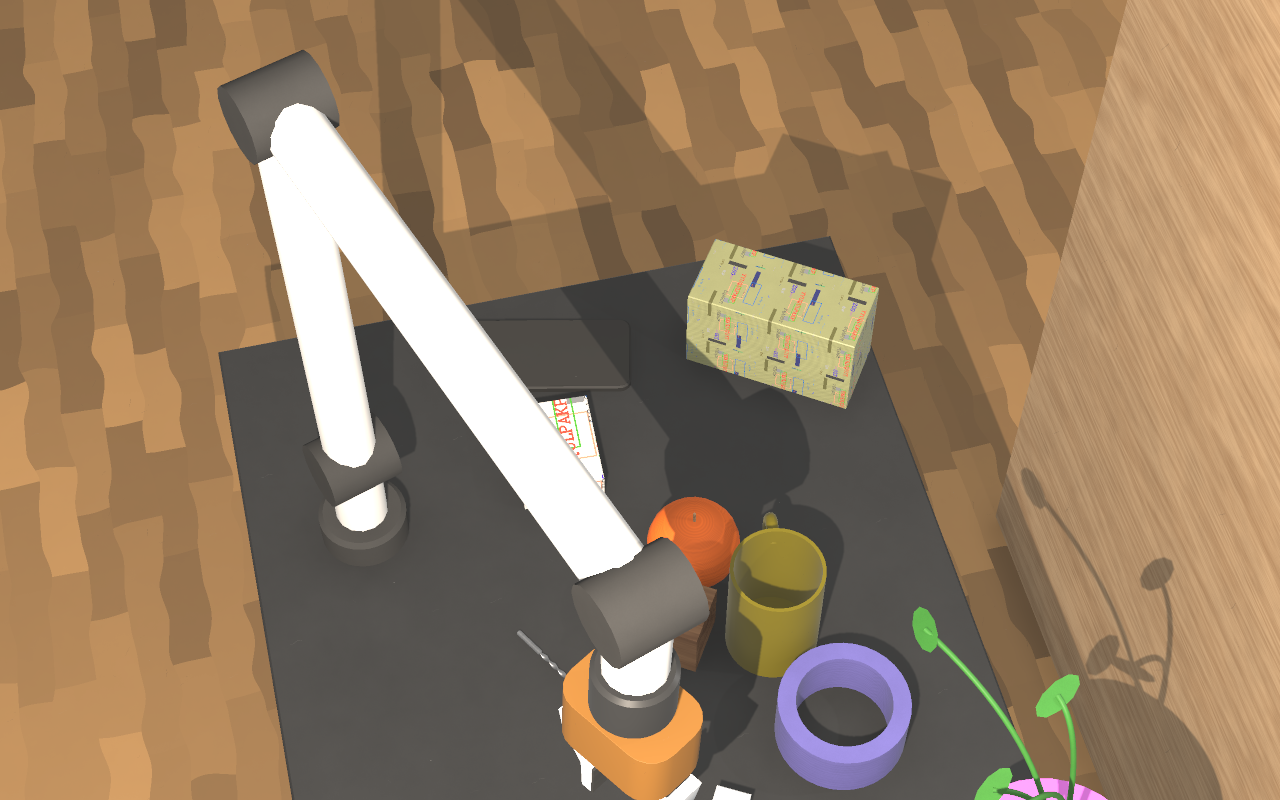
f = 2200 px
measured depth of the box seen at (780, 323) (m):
1.9
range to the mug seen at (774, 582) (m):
1.8
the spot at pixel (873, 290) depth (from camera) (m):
1.9
